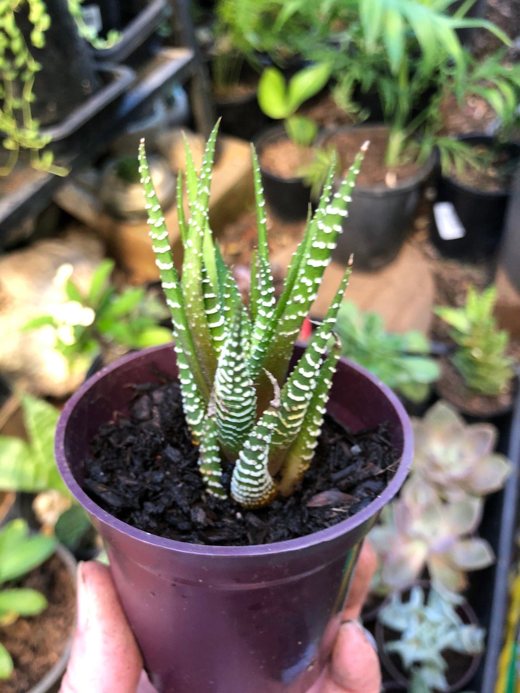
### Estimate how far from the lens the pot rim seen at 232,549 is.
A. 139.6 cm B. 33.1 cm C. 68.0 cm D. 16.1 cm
D. 16.1 cm

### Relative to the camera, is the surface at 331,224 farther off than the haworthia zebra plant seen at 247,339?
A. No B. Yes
A. No

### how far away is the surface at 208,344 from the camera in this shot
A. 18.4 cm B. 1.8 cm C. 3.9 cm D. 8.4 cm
A. 18.4 cm

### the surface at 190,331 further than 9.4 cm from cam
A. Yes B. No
A. Yes

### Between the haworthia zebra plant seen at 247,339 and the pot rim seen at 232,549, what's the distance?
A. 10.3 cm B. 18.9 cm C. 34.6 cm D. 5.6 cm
D. 5.6 cm

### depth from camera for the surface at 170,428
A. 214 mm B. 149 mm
A. 214 mm

